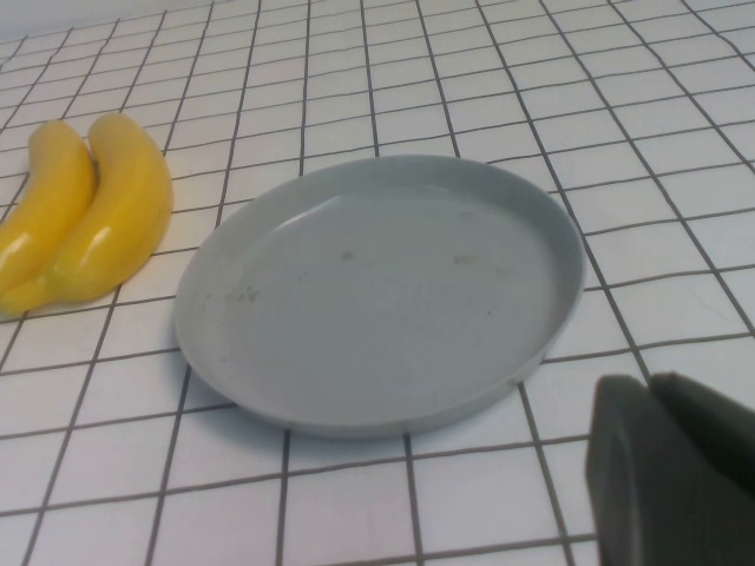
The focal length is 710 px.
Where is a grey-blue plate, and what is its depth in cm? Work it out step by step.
Position in the image: (378, 296)
Edge pixels: (173, 316), (583, 277)
Span in pixels = √((583 − 173)² + (316 − 277)²) = 412 px
Real span ≈ 19.1 cm
Depth = focal length × real span / span in pixels = 710 × 19.1 / 412 = 32.9 cm
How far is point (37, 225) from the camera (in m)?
0.391
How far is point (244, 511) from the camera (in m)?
0.275
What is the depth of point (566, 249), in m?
0.340
